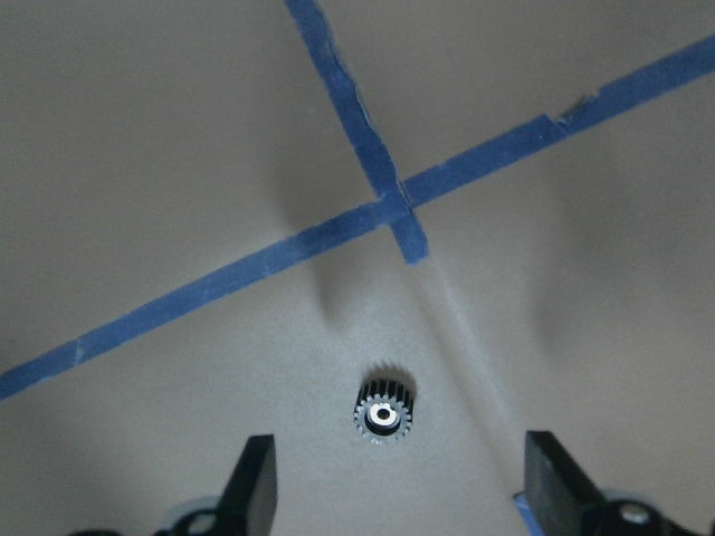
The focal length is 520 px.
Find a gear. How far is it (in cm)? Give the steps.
Location: (383, 407)
Opposite edges: (383, 379), (383, 442)
Apparent size = 442 - 379 = 63 px
Physical size ~ 2.4 cm
Depth = focal length * physical size / apparent size = 520 * 2.4 / 63 = 19.8 cm
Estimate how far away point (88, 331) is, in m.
0.205
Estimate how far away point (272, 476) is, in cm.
14.6
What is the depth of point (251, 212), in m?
0.183
